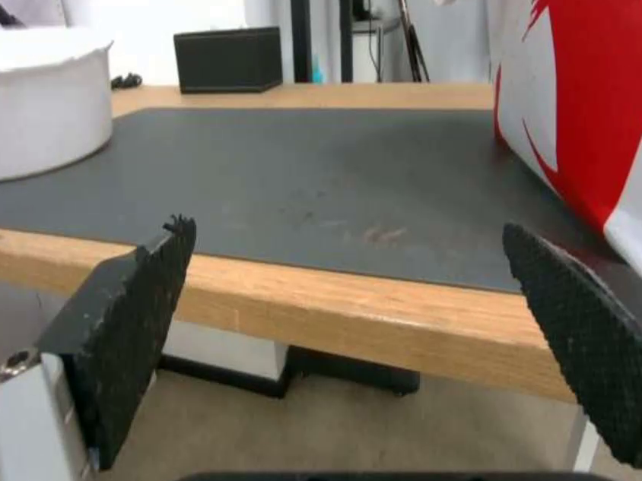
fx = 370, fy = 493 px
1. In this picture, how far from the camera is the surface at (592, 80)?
Approximately 19.6 cm.
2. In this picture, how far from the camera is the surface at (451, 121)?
Approximately 50.8 cm.
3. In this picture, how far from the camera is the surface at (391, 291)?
Approximately 22.2 cm.
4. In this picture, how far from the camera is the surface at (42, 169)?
Approximately 42.5 cm.
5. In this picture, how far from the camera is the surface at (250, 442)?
Approximately 112.5 cm.
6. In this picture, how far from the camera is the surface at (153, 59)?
Approximately 97.0 cm.
